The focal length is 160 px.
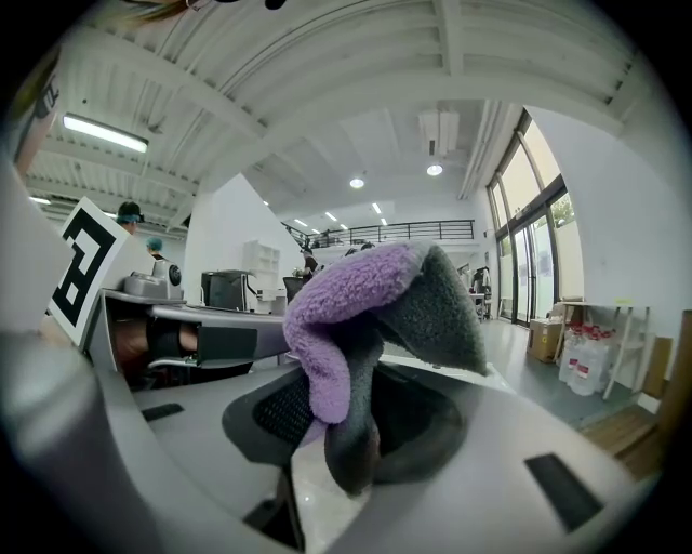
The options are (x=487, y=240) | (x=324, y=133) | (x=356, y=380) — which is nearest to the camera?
(x=356, y=380)

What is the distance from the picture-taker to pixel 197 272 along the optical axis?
216.4cm

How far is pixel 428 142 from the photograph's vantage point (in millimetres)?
3203

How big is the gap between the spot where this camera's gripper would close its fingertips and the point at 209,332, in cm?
8.2

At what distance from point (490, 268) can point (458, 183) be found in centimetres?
299.2

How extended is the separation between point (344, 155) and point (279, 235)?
3104 mm

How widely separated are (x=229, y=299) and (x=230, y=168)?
183.8cm

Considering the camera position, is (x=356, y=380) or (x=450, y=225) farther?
(x=450, y=225)

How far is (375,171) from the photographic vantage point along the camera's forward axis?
182.49 inches

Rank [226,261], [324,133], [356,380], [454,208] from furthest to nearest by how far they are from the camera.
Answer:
[454,208] > [324,133] > [226,261] > [356,380]

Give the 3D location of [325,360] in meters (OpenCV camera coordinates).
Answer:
(-0.008, 0.034, 0.064)

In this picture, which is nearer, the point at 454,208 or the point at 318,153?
the point at 318,153

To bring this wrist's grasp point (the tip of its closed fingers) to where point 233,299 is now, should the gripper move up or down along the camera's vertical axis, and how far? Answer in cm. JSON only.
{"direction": "down", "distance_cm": 21.9}

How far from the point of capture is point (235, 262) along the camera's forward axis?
10.084 ft

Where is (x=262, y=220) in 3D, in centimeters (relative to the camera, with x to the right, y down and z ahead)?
(-217.8, -158.4, 386.7)

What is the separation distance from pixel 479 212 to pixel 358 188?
419.6 centimetres

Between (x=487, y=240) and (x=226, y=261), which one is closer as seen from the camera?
(x=226, y=261)

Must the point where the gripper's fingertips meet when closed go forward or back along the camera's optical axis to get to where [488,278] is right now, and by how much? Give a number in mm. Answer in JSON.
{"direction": "forward", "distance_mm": 3636}

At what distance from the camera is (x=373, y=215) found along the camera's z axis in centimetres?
600.3

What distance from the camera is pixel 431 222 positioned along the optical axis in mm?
5182

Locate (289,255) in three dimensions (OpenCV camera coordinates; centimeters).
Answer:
(-172.8, -76.0, 485.0)

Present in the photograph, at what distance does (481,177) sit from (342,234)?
205.67 inches

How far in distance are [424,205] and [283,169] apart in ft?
16.721

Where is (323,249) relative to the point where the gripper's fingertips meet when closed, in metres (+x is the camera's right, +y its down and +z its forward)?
(-0.828, -1.266, 6.148)

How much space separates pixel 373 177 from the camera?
489.4 centimetres

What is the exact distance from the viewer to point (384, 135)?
3.330m

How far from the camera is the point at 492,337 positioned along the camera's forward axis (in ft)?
7.260
